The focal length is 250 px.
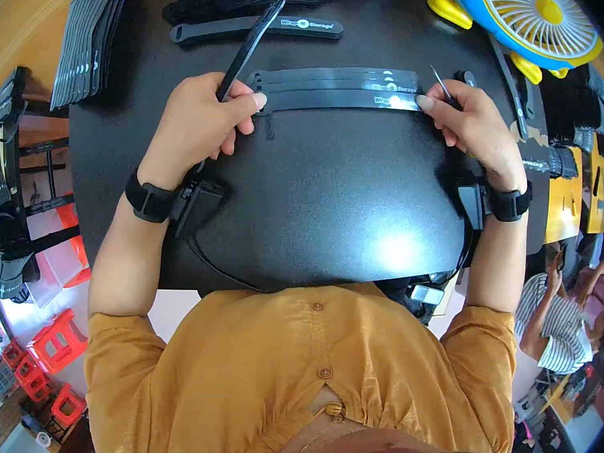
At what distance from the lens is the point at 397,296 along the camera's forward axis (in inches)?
19.58

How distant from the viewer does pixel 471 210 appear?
0.799ft

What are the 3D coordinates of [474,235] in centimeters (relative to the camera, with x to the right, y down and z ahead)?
(23.7, 1.1, 27.7)

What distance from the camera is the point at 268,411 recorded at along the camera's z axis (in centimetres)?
16.1

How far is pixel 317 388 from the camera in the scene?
7.45 inches

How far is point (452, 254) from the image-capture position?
0.295m

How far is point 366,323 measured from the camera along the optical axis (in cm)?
23.7

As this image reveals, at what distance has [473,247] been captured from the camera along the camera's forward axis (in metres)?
0.282

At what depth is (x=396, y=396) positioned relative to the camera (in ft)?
0.561

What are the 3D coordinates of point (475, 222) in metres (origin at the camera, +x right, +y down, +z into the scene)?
(0.217, -0.006, 0.251)

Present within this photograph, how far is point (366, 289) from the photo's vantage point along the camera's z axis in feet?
1.284
